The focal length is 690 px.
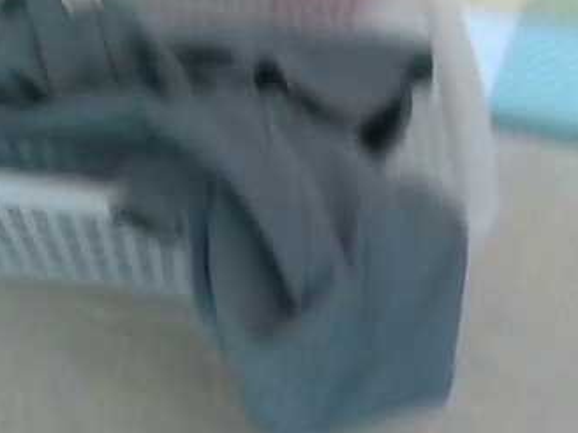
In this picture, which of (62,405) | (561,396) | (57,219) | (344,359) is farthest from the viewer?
(561,396)

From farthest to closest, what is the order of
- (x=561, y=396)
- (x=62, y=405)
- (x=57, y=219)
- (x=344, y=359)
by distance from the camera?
1. (x=561, y=396)
2. (x=62, y=405)
3. (x=57, y=219)
4. (x=344, y=359)

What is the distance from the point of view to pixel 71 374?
32.0 centimetres

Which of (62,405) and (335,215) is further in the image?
(62,405)

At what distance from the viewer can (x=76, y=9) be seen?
0.33 metres

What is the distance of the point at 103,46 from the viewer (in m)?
0.32

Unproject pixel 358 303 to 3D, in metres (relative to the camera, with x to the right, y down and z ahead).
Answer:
(0.024, 0.029, 0.236)

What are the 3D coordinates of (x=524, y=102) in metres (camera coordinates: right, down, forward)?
(0.175, -0.085, 0.509)

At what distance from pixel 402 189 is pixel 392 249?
0.097ft

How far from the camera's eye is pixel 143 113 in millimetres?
266

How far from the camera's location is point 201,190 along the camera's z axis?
25.1 cm

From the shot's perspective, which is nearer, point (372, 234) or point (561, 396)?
point (372, 234)

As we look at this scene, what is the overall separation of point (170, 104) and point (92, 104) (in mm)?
38

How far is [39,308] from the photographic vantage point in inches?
13.43

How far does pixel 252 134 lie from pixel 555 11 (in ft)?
0.99

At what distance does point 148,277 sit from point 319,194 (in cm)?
10.6

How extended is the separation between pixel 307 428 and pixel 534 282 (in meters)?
0.20

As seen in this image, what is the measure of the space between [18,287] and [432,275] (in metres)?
0.21

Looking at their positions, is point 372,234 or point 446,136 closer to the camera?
point 372,234

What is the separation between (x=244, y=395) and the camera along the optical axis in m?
0.25

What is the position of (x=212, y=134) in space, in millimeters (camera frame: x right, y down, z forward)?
(-28, -30, 251)

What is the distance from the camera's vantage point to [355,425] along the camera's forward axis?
0.25 m

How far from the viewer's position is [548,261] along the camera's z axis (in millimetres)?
407
